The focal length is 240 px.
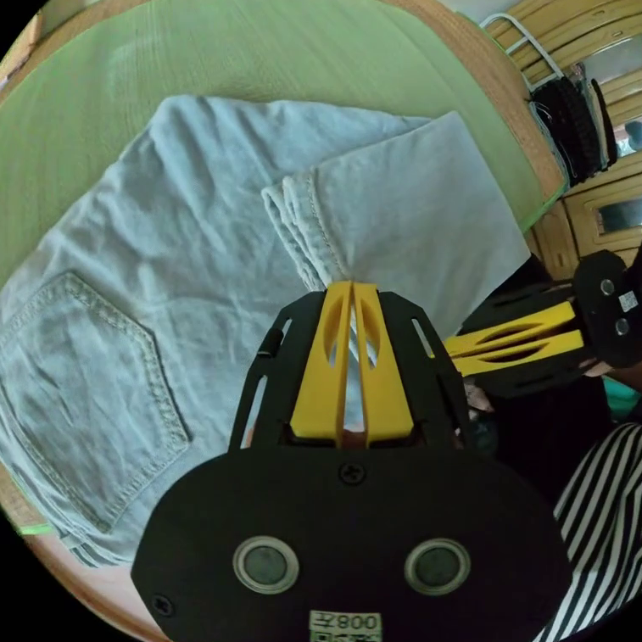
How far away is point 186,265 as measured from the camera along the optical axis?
21.6 centimetres

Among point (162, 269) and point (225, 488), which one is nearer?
point (225, 488)

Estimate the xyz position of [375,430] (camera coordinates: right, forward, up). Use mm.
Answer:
(15, 65, -32)

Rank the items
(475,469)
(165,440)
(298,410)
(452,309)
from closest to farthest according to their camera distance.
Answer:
(475,469) → (298,410) → (165,440) → (452,309)

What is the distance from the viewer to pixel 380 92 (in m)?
0.29

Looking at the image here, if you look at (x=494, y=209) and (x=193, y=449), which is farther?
(x=494, y=209)

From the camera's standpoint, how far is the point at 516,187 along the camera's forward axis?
410mm

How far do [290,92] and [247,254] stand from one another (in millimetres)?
271

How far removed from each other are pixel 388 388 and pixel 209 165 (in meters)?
0.28

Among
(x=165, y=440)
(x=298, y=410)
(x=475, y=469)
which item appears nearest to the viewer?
(x=475, y=469)

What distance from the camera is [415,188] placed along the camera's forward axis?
0.28 m

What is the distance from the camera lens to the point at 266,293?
24.1 centimetres

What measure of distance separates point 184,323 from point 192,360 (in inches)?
1.37

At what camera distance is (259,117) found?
21.6 cm

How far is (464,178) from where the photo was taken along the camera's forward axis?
0.30m

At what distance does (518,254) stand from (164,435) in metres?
0.60

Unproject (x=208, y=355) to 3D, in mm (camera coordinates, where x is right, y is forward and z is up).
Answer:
(-108, 215, -34)

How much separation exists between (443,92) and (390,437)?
68.5 centimetres

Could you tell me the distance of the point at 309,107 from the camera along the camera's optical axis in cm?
23.1

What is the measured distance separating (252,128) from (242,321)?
222mm

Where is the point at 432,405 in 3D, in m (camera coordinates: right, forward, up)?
(0.034, 0.066, -0.027)

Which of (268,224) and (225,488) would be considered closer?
(225,488)

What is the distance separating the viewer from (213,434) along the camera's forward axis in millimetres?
213
